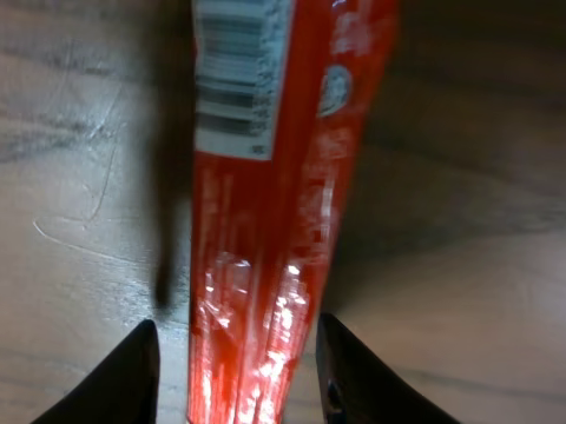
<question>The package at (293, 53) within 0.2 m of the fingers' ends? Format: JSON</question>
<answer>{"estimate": true}</answer>
